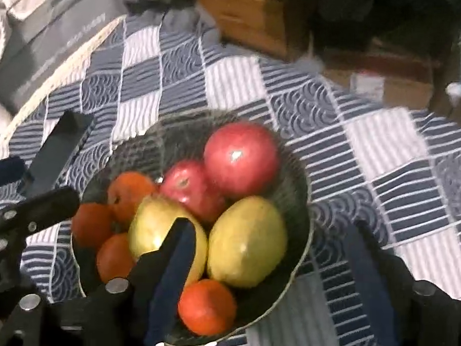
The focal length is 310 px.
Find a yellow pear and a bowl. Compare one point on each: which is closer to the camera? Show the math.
Yellow pear: pixel (247, 239), depth ≈ 23.2 cm
Bowl: pixel (180, 136), depth ≈ 37.9 cm
Comparison: 23.2 < 37.9
Closer to the camera: yellow pear
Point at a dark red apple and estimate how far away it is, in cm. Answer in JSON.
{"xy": [188, 184], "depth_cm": 27.5}
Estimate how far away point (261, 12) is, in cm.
80.8
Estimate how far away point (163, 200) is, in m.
0.231
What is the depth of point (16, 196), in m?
0.340
